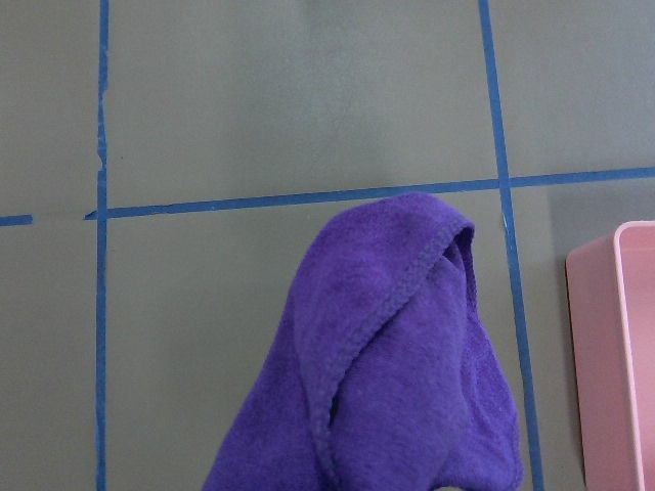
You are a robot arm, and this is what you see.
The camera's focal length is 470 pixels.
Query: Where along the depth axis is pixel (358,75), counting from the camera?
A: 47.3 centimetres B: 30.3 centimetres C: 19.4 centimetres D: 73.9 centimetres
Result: A
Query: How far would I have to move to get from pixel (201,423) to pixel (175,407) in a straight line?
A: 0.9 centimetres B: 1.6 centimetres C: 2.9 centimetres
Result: C
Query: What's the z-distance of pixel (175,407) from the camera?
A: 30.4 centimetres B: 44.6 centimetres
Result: B
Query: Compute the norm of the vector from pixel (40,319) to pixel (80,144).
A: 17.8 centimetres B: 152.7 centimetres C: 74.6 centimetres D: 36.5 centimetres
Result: A
